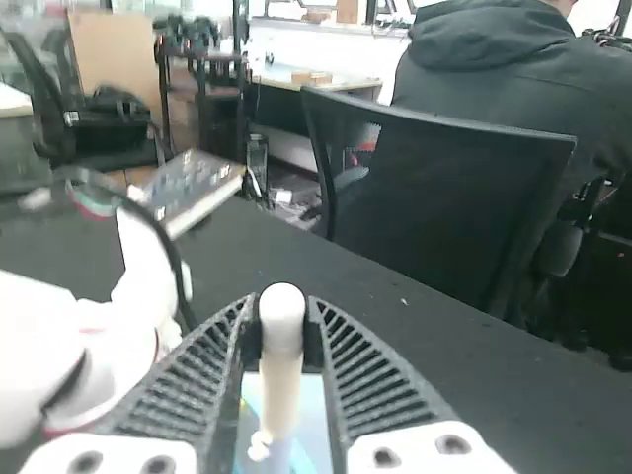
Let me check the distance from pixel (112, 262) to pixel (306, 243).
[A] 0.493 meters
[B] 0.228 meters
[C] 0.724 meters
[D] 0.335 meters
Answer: B
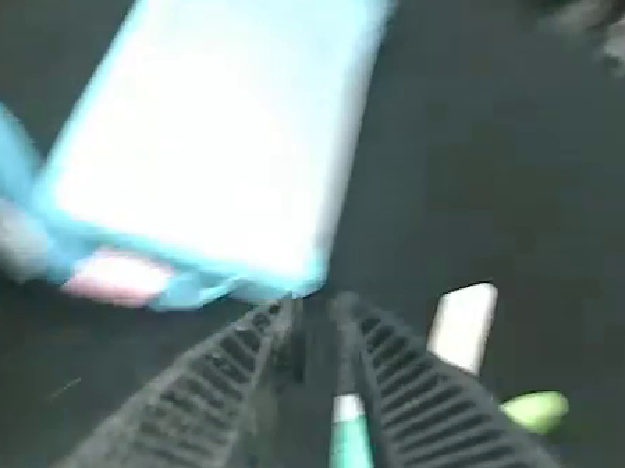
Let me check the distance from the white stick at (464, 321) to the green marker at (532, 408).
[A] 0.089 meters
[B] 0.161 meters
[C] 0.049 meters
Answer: C
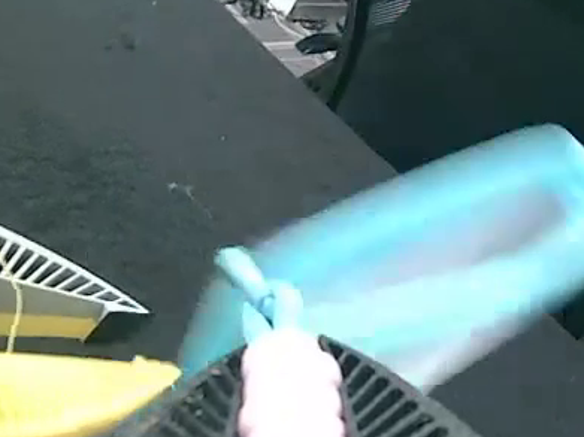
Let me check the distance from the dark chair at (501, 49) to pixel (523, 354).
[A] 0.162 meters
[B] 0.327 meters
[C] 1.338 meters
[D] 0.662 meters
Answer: B
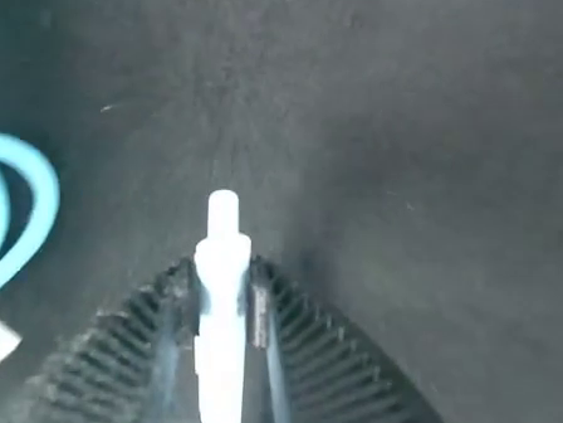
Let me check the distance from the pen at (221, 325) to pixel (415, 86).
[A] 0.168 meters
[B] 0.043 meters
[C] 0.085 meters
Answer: C
